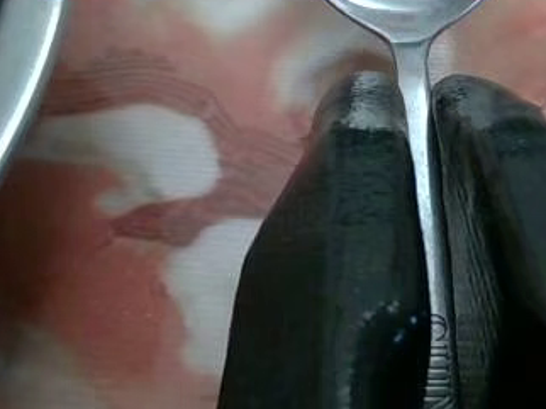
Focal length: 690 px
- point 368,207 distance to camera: 0.064 m.
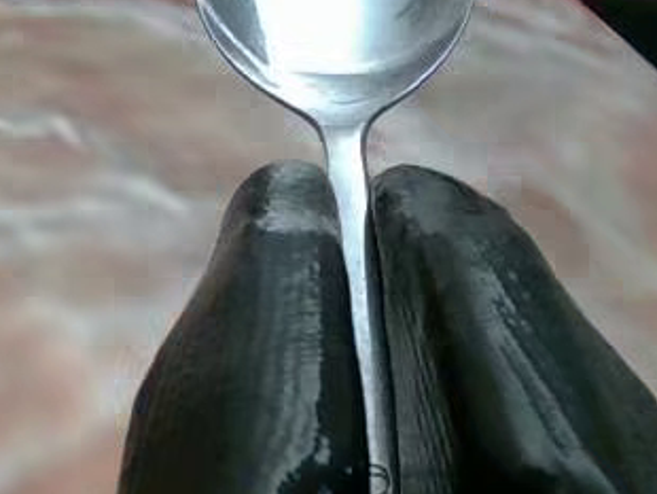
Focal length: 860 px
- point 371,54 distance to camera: 0.122 m.
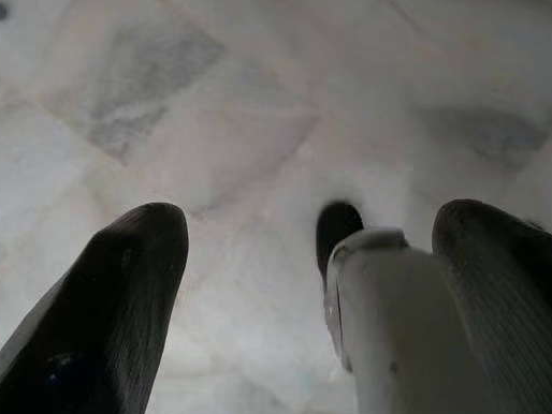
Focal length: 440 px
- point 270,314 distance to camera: 0.682 m.
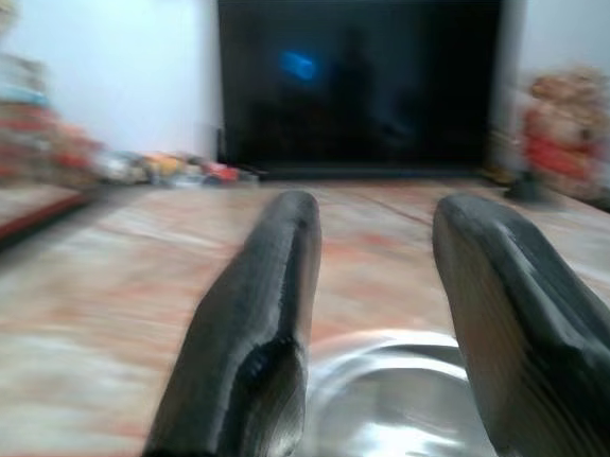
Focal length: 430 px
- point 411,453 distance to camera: 0.214 m.
